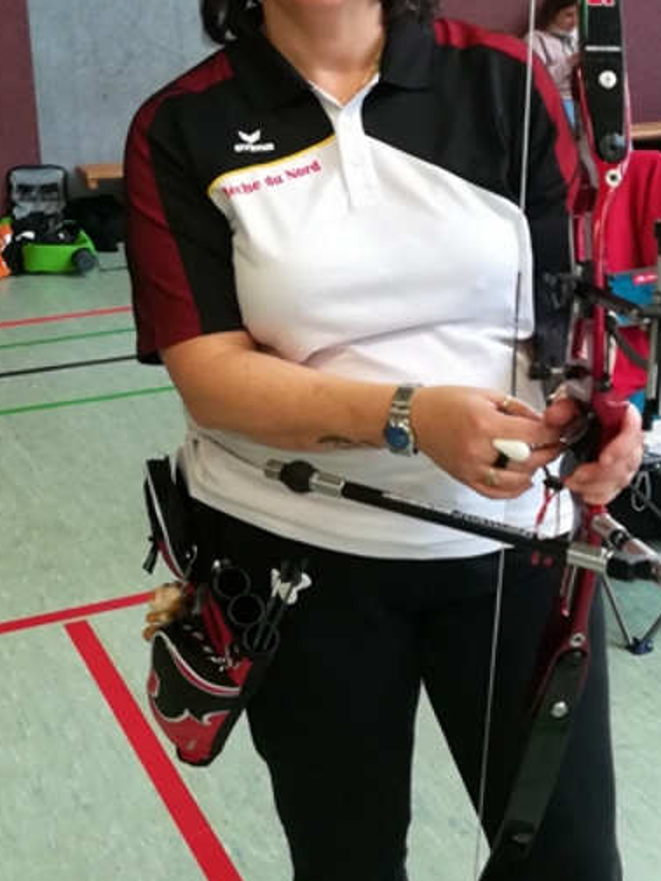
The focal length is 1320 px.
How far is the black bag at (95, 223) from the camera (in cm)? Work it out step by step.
Edge pixels: (98, 193), (98, 251)
Real size ≈ 24.1 cm
Apparent size = 251 - 193 = 58 px
Distance = focal length · real size / apparent size = 1320 · 24.1 / 58 = 548.5 cm
